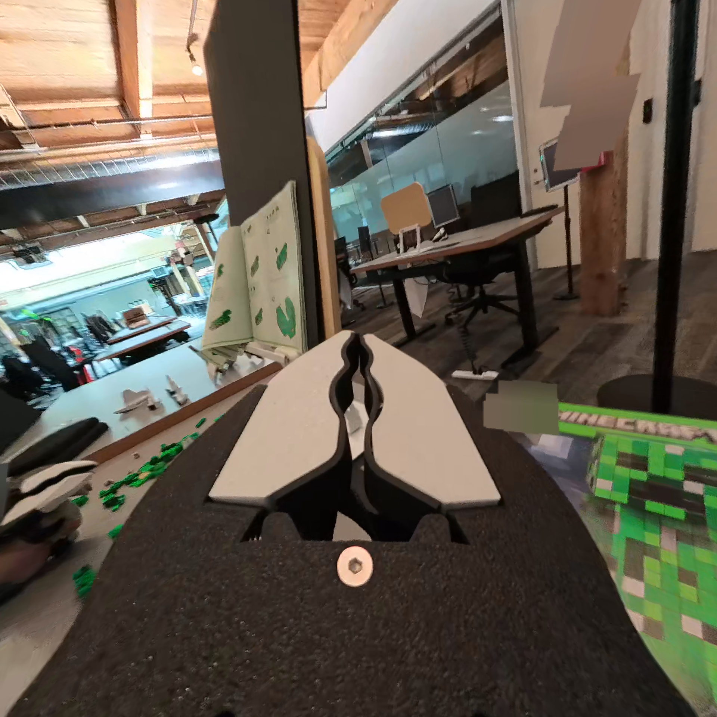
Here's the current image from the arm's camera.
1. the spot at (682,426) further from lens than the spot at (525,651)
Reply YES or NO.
YES
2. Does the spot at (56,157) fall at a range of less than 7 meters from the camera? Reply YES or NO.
YES
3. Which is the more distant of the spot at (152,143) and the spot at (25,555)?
The spot at (152,143)
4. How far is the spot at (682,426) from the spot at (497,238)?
1.39 meters
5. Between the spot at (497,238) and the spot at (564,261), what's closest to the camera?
The spot at (497,238)
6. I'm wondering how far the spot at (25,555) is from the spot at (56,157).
5.20 meters
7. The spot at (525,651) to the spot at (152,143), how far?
5.73 meters
